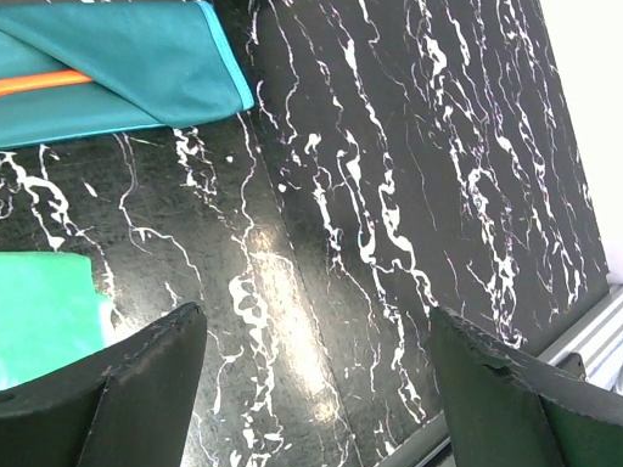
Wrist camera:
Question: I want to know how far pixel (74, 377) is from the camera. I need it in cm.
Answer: Roughly 8.6 cm.

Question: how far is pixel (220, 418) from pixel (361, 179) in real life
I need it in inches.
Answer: Roughly 9.3 in.

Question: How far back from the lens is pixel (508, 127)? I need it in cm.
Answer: Roughly 58.3 cm.

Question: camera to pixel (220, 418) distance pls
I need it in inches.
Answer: Roughly 13.2 in.

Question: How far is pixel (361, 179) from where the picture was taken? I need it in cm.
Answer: Roughly 43.8 cm.

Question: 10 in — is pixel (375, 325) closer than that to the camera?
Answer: Nope.

